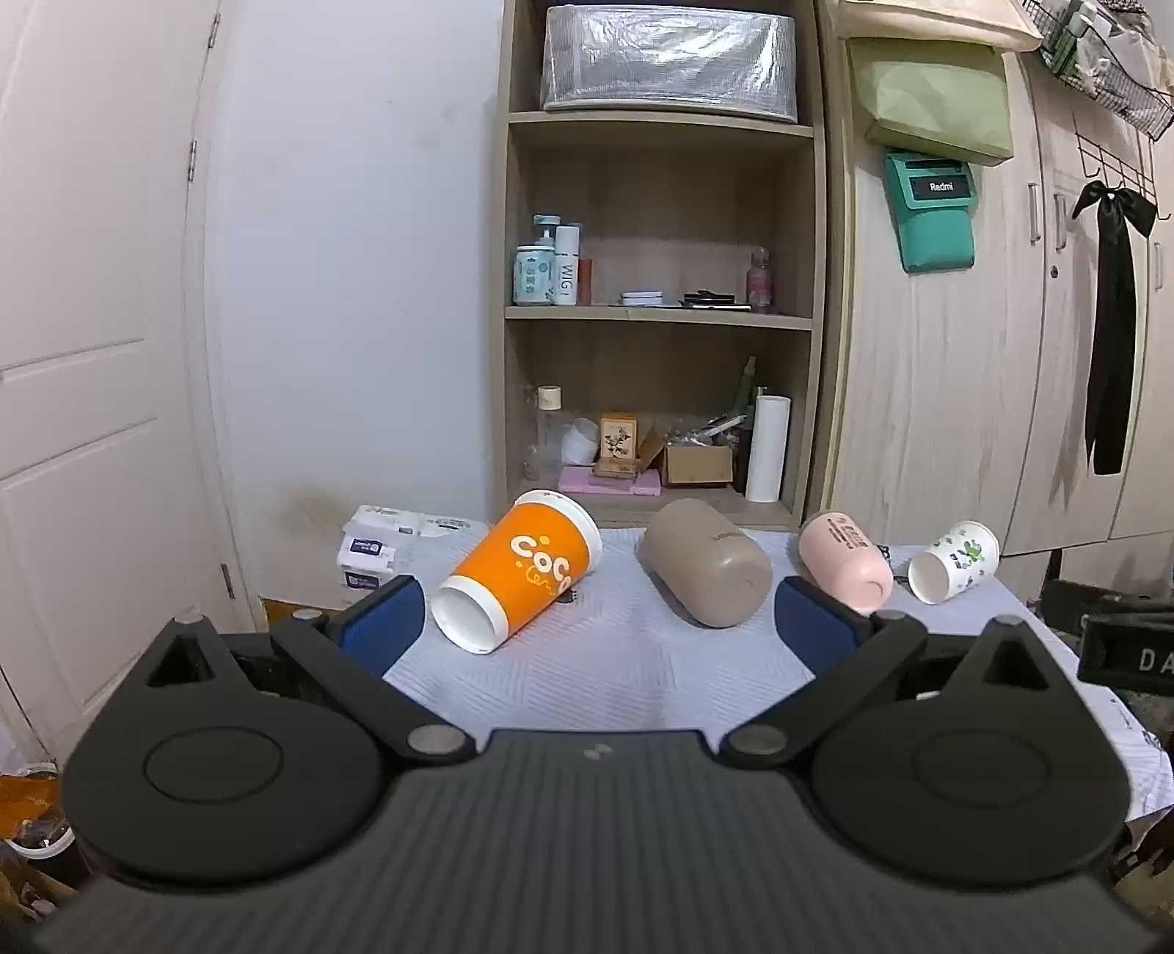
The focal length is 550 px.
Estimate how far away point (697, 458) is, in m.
0.94
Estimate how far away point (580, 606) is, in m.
0.44
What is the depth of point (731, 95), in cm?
65.6
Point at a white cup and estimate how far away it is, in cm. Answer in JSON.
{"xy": [960, 561], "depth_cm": 41.4}
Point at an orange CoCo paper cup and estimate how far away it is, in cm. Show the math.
Location: (544, 544)
Opposite edges: (486, 537), (544, 608)
Apparent size = √((544 − 486)² + (608 − 537)²) = 92 px
Actual size ≈ 6.9 cm
Distance from the camera = focal length × actual size / apparent size = 550 × 6.9 / 92 = 41.2 cm
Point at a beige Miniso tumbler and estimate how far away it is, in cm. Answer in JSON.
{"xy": [719, 574], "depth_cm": 39.0}
